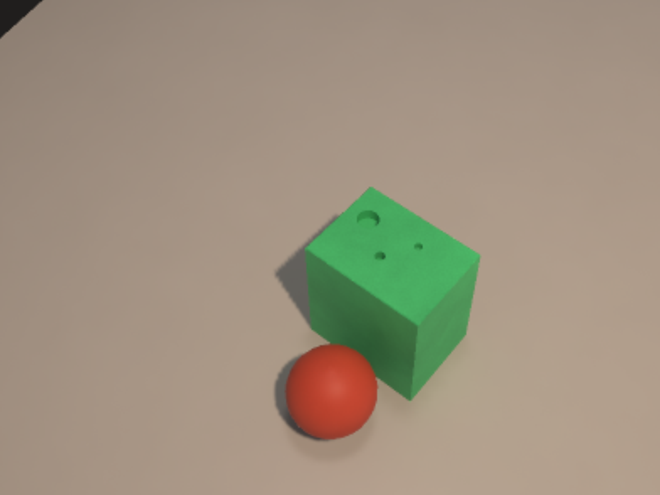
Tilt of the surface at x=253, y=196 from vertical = 90°
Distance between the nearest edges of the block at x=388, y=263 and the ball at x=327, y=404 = 0.006 m
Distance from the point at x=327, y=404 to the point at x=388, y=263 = 0.067 m
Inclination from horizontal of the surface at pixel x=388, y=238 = 0°
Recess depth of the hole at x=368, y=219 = 0.006 m
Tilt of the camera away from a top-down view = 36°
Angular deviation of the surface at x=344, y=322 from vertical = 0°
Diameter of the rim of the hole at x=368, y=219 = 0.011 m
